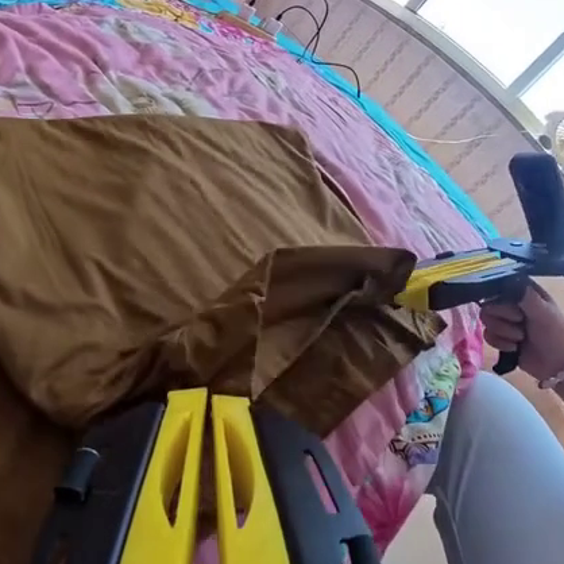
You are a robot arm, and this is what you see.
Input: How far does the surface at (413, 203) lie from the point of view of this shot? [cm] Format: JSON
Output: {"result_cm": 66.6}
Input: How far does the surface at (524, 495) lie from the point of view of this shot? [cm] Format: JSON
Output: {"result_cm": 31.0}
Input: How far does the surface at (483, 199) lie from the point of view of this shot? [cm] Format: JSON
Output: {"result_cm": 145.6}
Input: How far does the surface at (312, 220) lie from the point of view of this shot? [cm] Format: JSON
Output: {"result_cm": 37.0}
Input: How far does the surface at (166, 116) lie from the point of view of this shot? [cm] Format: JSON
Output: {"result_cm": 33.1}
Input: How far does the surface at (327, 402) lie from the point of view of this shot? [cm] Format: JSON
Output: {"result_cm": 23.5}
